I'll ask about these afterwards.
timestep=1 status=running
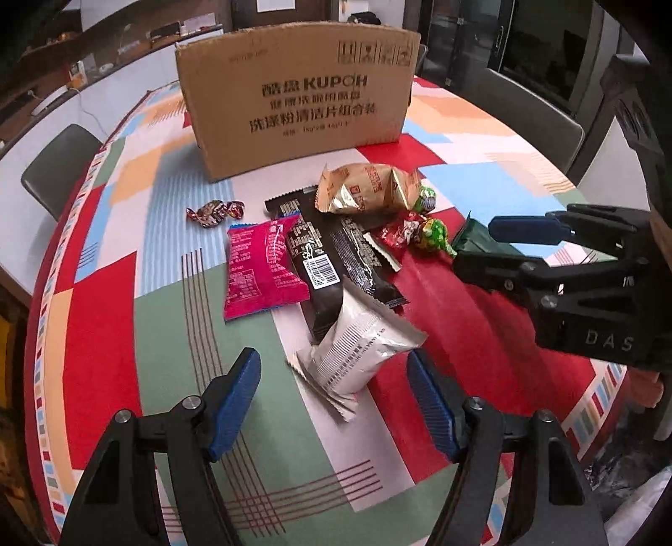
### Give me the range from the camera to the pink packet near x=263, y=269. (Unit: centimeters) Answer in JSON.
{"value_cm": 14.8}

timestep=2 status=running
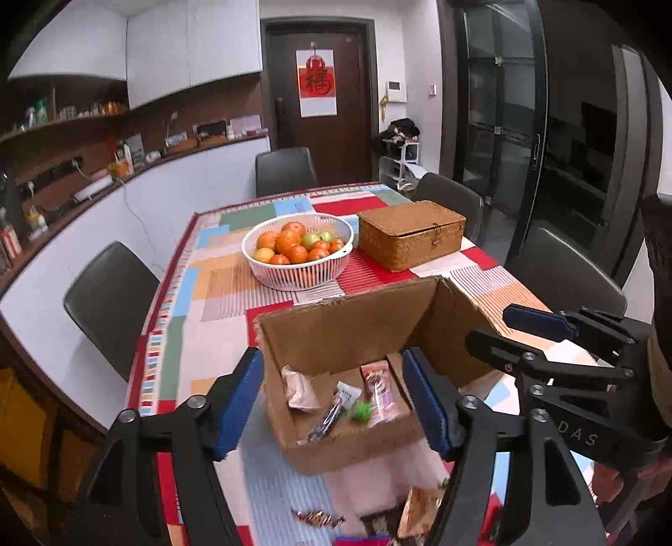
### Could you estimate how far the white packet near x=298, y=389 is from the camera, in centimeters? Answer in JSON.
{"value_cm": 31.1}

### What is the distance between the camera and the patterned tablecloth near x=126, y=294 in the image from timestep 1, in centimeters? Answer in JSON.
{"value_cm": 16.7}

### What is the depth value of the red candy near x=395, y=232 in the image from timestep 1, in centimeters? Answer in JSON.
{"value_cm": 18.0}

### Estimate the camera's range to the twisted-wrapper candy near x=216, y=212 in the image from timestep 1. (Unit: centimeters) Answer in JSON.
{"value_cm": 19.2}

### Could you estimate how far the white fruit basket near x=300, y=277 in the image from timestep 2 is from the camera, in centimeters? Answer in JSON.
{"value_cm": 51.0}

